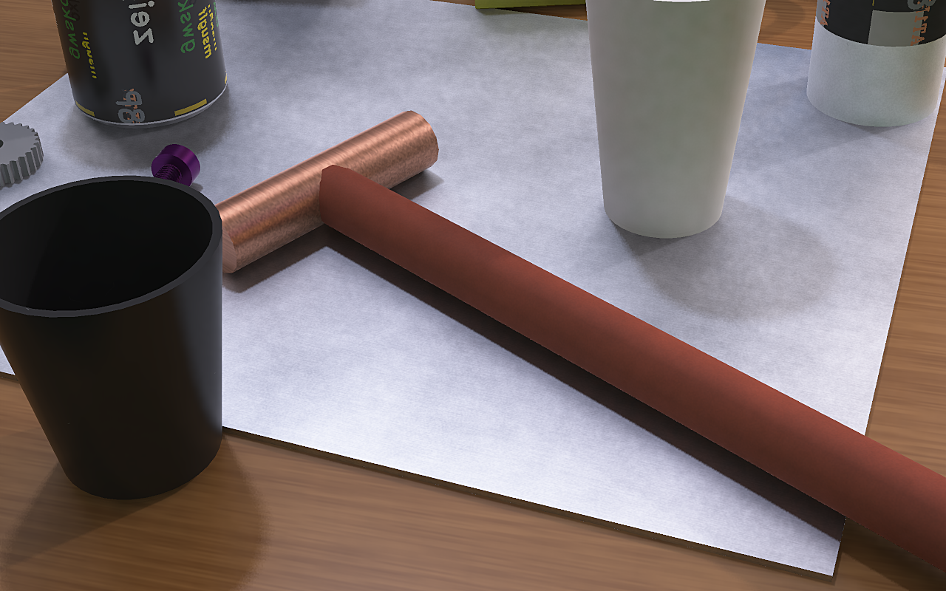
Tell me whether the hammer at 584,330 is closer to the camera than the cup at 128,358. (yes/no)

No.

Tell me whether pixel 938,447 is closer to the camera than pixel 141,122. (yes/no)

Yes.

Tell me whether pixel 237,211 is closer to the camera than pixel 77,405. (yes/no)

No.

